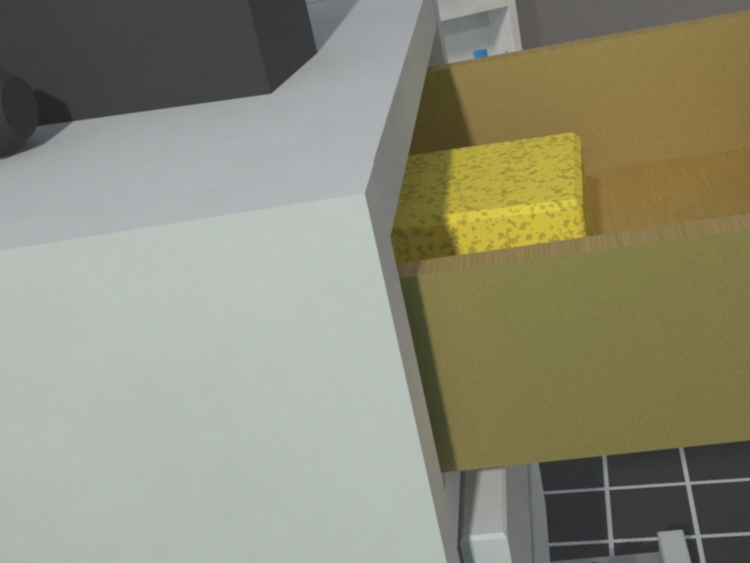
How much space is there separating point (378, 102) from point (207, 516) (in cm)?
10.6

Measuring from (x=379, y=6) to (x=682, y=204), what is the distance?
0.129 meters

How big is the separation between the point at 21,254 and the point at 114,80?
0.330ft

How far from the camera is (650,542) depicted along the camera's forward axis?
603 millimetres

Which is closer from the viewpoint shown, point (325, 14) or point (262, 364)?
point (262, 364)

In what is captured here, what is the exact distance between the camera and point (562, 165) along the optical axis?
30.0 centimetres

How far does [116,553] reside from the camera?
23.4cm

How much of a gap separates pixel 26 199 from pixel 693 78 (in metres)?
0.257

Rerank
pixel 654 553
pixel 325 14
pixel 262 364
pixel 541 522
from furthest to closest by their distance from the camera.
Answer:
pixel 654 553 → pixel 541 522 → pixel 325 14 → pixel 262 364

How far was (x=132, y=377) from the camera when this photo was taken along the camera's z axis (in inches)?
8.36

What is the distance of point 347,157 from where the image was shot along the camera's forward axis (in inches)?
8.35

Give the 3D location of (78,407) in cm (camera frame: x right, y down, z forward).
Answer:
(-6.4, 2.7, 21.7)

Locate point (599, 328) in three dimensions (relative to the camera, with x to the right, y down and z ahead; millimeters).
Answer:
(50, 10, 227)

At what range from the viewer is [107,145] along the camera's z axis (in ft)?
0.865

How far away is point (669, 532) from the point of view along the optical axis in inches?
19.14

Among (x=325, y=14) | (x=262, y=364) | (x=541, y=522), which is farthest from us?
(x=541, y=522)

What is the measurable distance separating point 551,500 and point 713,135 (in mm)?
330

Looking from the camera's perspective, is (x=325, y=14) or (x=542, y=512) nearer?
(x=325, y=14)

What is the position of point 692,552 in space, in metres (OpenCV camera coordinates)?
(0.184, 0.157, 0.588)

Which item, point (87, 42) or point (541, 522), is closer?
point (87, 42)

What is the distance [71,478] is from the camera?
22.6 centimetres

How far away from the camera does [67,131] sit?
28.8 centimetres

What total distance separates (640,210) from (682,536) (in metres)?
0.199
